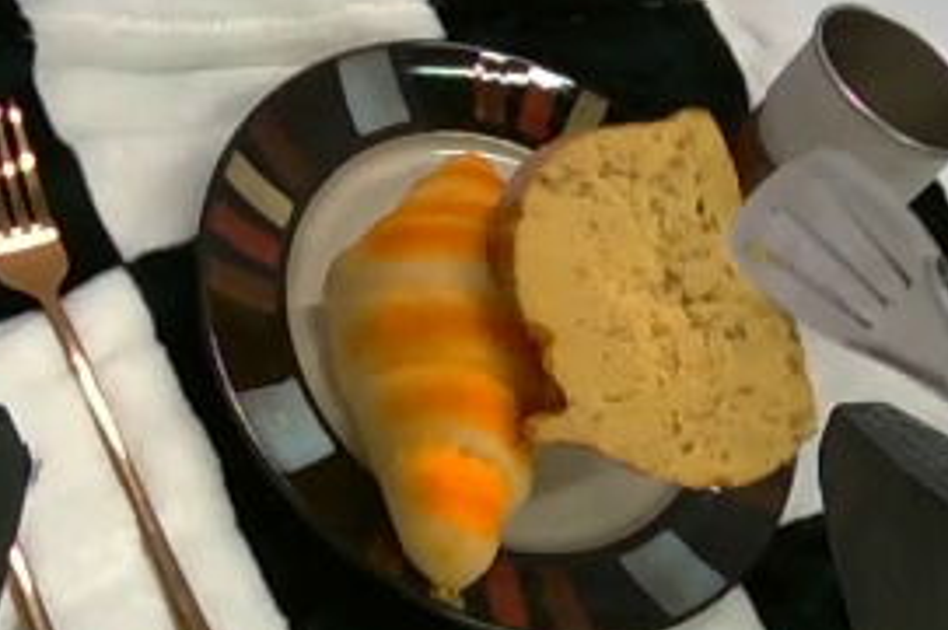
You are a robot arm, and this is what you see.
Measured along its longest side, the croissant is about 12.0cm.
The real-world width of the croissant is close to 5.9cm.
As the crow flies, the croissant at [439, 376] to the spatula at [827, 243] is 11.8cm.
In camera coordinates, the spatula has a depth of 39.3cm.
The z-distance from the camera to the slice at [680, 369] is 40.3cm.
